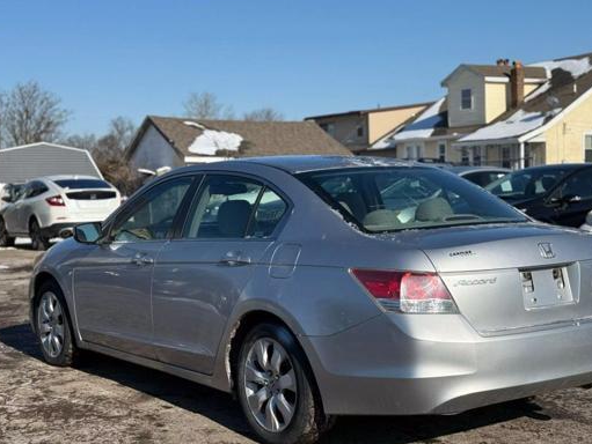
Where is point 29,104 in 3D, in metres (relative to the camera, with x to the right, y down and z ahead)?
(-22.45, -9.90, 76.13)

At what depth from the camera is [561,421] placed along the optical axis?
5.34 m

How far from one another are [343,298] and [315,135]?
47.6 metres

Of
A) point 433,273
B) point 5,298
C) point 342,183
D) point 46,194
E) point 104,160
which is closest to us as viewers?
point 433,273

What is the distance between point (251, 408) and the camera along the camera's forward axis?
16.5ft

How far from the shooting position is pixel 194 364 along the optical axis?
551 centimetres

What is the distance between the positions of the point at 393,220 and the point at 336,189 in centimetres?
42

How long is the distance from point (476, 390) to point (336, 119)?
5859 centimetres

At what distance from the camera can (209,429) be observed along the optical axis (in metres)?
5.39

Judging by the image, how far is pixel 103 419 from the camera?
5703 mm

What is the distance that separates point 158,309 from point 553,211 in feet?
28.9

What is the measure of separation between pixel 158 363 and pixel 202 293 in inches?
32.0

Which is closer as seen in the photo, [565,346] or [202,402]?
[565,346]

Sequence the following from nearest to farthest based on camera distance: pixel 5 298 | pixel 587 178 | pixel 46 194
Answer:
pixel 5 298, pixel 587 178, pixel 46 194

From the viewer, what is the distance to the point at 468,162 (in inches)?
1664

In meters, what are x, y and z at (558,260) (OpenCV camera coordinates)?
(1.38, 0.20, 4.64)

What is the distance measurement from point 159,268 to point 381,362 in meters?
2.01

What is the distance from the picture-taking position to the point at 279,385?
487 cm

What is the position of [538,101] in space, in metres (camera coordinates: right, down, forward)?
(11.05, -5.53, 40.58)

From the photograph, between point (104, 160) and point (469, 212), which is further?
point (104, 160)

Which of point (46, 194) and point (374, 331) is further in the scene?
point (46, 194)

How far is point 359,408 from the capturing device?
14.7 feet

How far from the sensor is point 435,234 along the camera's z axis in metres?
4.69
